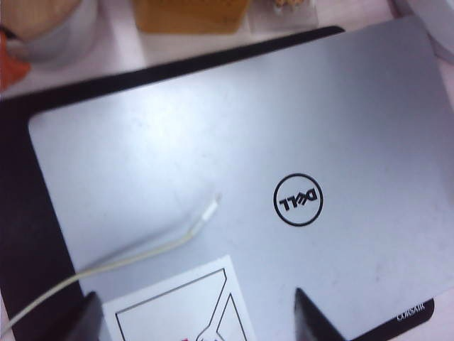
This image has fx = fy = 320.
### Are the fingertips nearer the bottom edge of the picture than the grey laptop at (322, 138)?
Yes.

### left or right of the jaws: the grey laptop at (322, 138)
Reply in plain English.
It's right for the grey laptop at (322, 138).

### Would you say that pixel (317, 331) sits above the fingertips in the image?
No.

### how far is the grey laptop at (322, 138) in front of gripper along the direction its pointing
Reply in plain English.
Estimated 177 millimetres.

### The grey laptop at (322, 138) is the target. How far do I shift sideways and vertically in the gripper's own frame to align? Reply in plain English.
Shift 80 millimetres right and 35 millimetres down.

